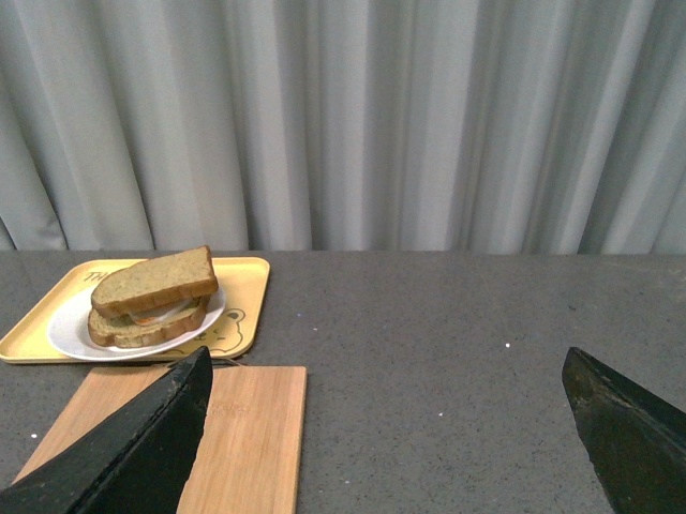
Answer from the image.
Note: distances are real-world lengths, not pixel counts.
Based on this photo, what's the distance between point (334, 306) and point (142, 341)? 9.7 in
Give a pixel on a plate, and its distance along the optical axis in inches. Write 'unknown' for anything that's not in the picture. (68, 333), 20.1 in
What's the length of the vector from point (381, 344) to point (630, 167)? 19.8 in
